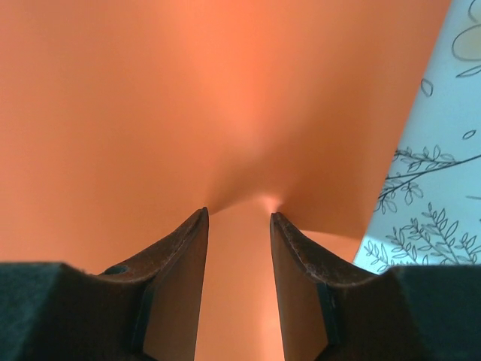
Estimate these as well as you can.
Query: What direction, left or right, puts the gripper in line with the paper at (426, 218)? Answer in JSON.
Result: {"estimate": "right"}
